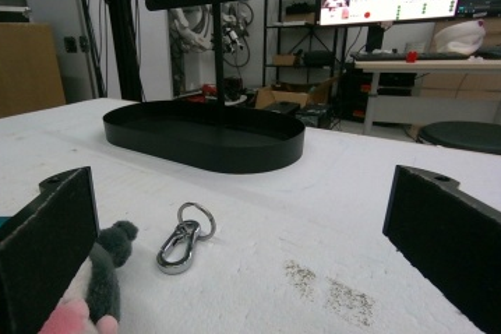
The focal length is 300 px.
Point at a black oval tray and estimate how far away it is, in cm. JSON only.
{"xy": [264, 134], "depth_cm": 41.9}
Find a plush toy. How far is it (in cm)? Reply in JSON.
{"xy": [85, 313], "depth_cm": 10.8}
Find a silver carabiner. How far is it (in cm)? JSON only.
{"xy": [186, 234], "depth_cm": 21.1}
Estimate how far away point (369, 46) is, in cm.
158.6
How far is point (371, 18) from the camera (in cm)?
150.4
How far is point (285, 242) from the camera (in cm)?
20.7
